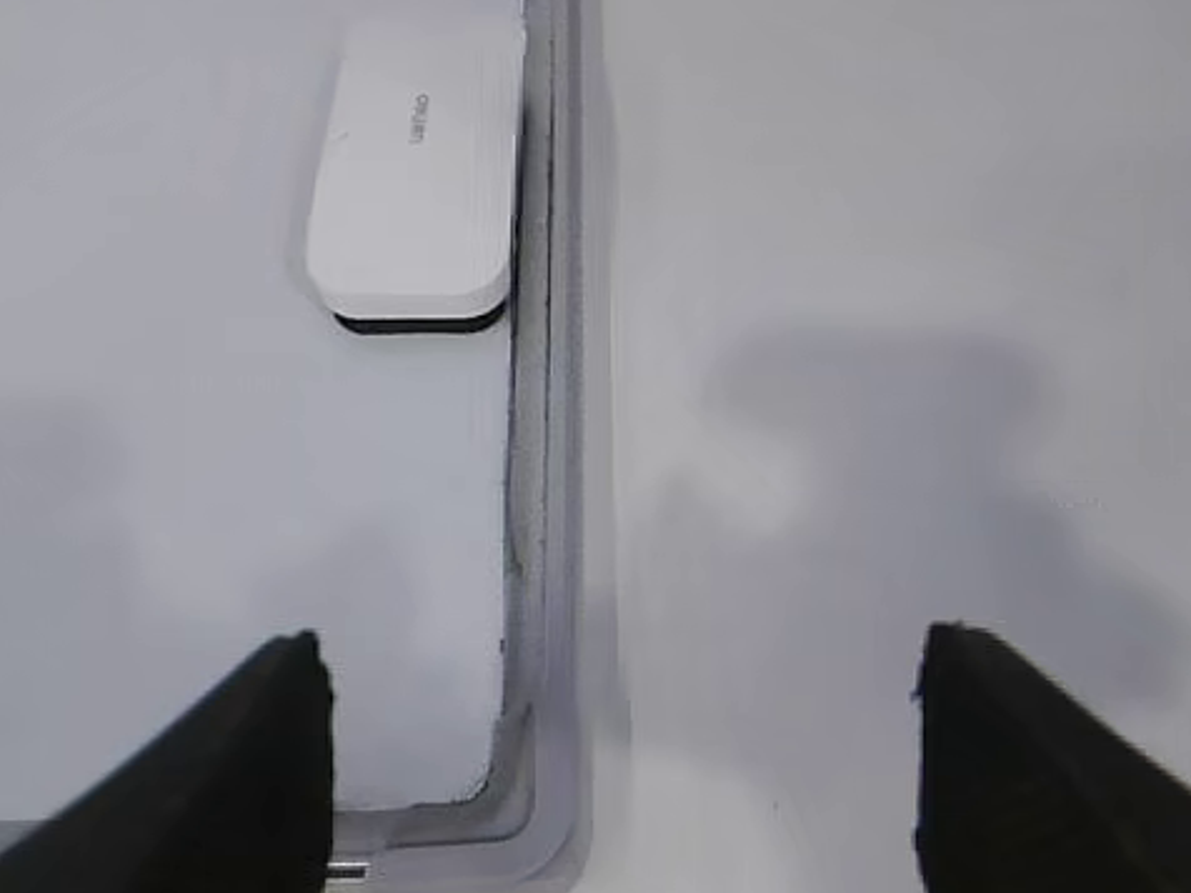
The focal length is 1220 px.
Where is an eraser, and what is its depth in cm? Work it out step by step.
Location: (419, 168)
Endpoints: (318, 163), (513, 179)
Size in the image = √((513 − 318)² + (179 − 163)²) = 196 px
True size ≈ 6.1 cm
Distance = focal length × true size ÷ size in the image = 1220 × 6.1 ÷ 196 = 38.0 cm
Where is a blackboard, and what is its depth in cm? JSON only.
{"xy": [78, 271], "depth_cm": 39.1}
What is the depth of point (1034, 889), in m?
0.092
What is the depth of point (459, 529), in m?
0.331
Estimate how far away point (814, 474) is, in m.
0.351
